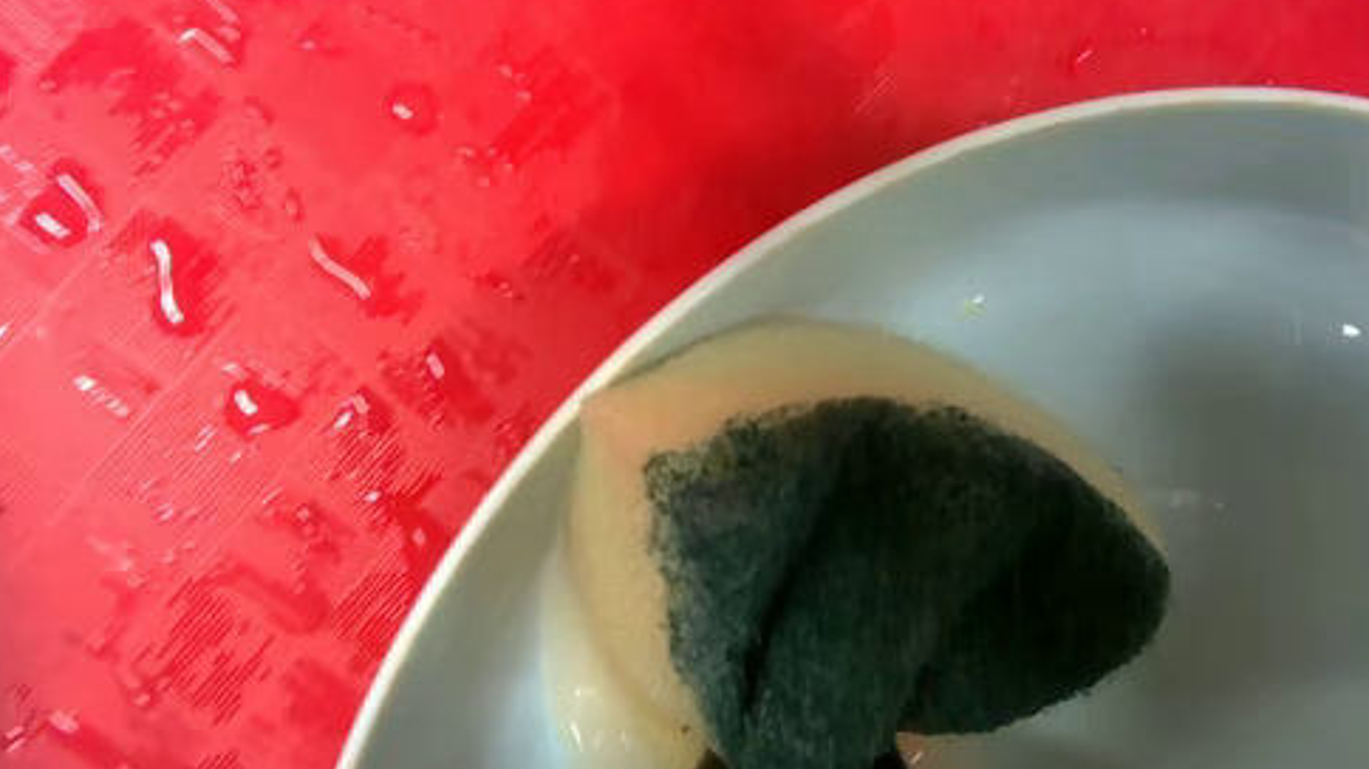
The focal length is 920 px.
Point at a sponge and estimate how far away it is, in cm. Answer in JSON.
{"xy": [770, 569], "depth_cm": 8.3}
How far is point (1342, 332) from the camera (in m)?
0.108
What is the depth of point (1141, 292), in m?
0.102
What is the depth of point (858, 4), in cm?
9.8
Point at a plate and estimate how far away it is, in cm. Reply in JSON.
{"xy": [1361, 332], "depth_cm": 10.8}
